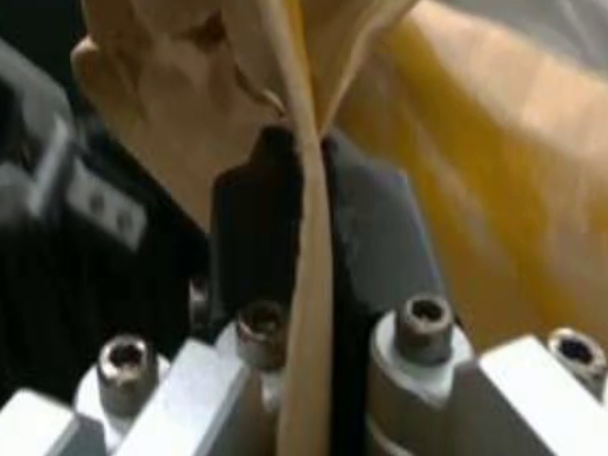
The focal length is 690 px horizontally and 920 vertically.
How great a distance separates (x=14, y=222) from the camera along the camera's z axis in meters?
0.199

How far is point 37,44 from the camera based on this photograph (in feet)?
2.090

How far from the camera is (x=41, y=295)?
0.221 meters

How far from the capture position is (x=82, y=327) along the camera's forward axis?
0.760ft

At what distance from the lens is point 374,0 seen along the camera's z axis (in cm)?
13.8
